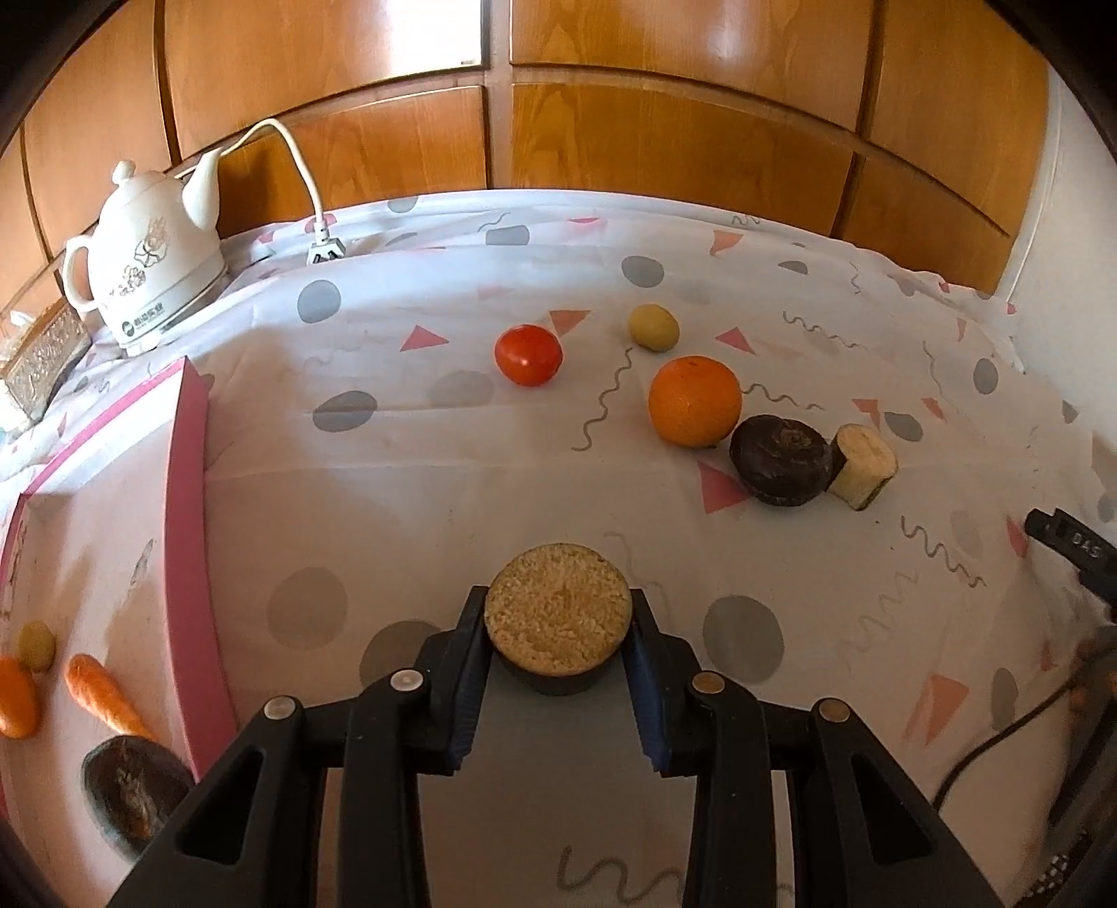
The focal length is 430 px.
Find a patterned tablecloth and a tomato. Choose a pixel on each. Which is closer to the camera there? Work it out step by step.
Patterned tablecloth: pixel (433, 476), depth ~ 15.7 cm
Tomato: pixel (528, 354), depth ~ 18.2 cm
Depths: 15.7 < 18.2
Closer to the camera: patterned tablecloth
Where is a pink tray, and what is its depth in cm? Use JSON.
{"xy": [188, 489], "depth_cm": 12.6}
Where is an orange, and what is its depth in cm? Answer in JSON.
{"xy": [694, 399], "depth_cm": 15.7}
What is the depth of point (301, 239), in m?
0.323
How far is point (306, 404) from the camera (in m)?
0.180
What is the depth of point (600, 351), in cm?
21.6
